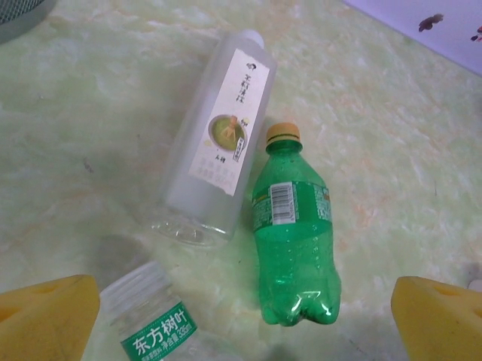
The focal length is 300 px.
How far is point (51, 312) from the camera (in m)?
0.072
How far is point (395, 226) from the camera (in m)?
0.344
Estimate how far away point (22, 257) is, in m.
0.177
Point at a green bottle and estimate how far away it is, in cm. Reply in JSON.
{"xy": [300, 285], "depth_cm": 19.8}
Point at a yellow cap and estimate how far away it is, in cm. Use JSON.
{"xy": [282, 131], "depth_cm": 25.7}
